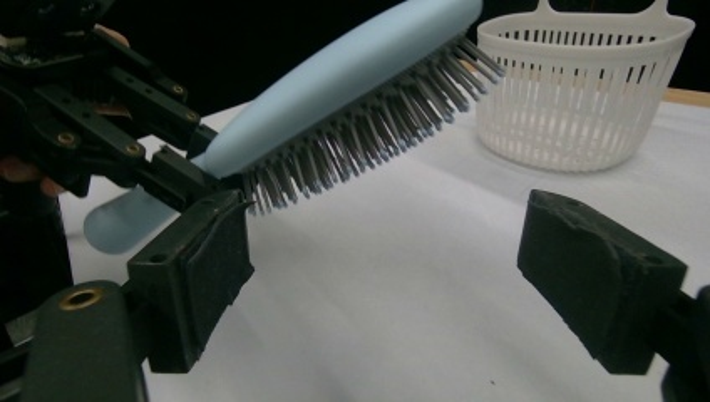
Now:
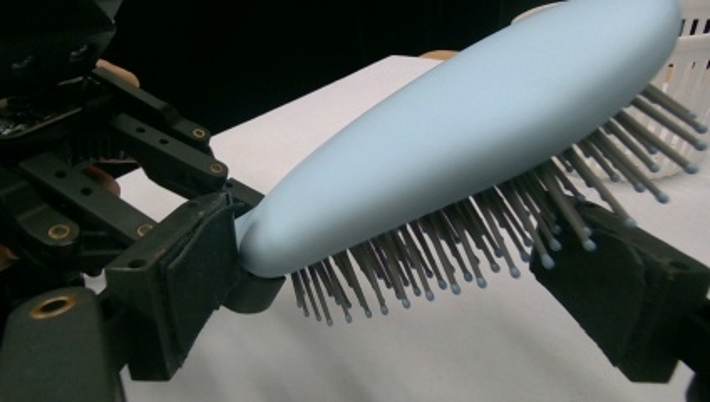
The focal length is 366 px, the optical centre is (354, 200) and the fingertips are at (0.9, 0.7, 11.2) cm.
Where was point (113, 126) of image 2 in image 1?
[106, 74]
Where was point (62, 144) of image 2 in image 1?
[66, 82]
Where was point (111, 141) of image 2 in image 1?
[104, 86]
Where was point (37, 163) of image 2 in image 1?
[48, 90]
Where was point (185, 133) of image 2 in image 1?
[166, 87]
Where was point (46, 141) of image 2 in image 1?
[53, 77]
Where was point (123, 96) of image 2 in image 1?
[116, 52]
